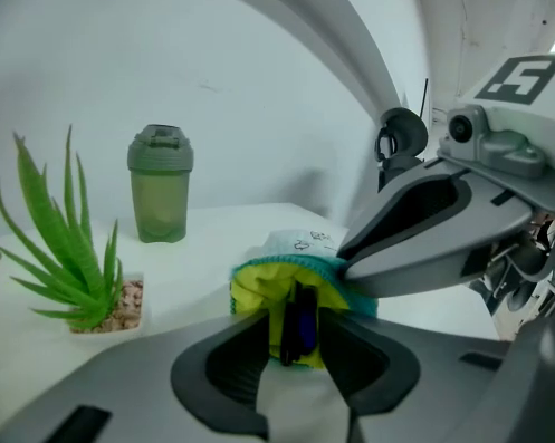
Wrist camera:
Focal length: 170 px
Tell me: the spot at 229,82 or the pencil pouch, which is nearer the camera? Reply in plain English. The closer one is the pencil pouch.
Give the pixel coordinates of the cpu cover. I don't see any cpu cover in this image.
